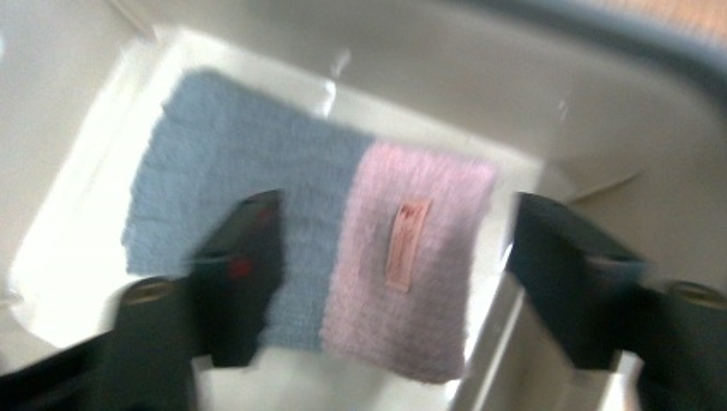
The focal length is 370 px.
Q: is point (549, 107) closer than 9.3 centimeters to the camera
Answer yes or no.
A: no
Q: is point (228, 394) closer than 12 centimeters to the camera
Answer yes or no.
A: no
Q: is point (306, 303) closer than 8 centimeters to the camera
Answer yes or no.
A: no
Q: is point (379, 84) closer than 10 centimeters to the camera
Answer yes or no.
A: no
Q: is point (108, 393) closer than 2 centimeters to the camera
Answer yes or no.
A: no
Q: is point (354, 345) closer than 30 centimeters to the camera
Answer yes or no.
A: yes
